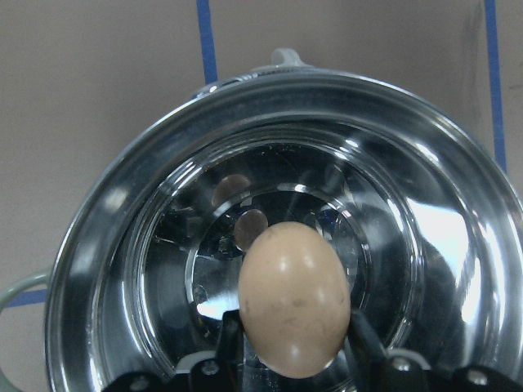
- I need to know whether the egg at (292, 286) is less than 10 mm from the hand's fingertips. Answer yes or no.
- No.
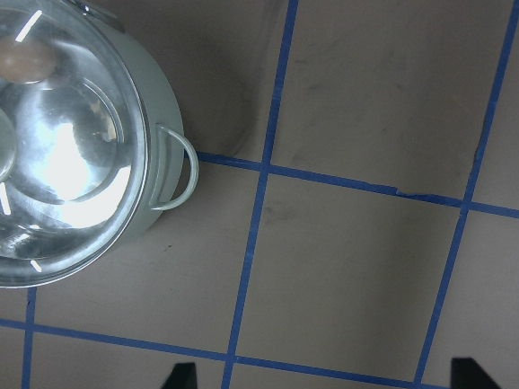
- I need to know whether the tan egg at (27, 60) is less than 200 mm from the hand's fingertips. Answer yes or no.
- No.
